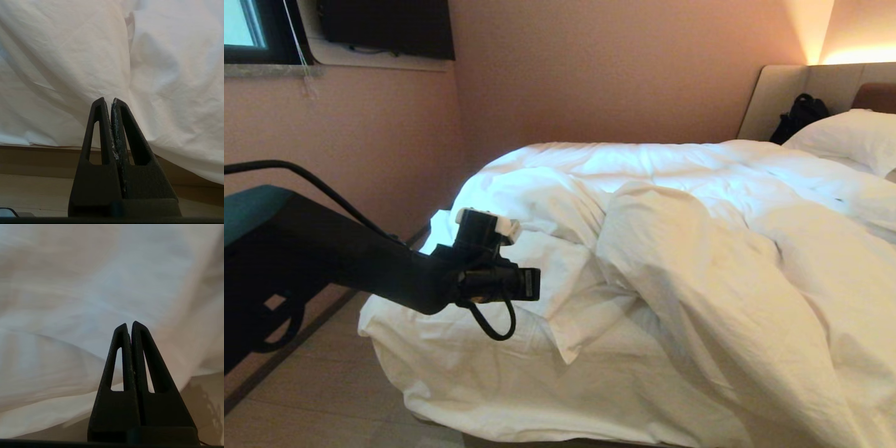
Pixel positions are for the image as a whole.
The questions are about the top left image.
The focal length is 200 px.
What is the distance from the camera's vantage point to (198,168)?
1.360 ft

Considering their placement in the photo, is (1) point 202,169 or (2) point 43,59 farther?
(1) point 202,169

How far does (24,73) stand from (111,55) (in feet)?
0.584

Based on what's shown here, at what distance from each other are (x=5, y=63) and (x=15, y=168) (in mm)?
485

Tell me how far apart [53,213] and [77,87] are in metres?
0.576

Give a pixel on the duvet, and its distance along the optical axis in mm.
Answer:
(191, 78), 347 mm

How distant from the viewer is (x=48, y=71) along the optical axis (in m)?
0.361

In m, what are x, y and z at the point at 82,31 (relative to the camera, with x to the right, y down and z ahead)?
(-0.048, -0.131, 0.324)

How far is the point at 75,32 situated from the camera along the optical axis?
0.320m

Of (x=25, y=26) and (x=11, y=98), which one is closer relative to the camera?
(x=25, y=26)

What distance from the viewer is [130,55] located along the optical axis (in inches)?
14.48

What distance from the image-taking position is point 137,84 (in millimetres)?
364

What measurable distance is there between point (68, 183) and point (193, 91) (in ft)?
2.020

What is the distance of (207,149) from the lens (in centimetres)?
37.2

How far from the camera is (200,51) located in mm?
358

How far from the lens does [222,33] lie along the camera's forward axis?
376 millimetres

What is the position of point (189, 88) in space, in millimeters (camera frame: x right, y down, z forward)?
(128, -39, 347)

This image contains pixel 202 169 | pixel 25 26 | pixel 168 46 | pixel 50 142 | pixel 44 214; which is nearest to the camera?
pixel 25 26
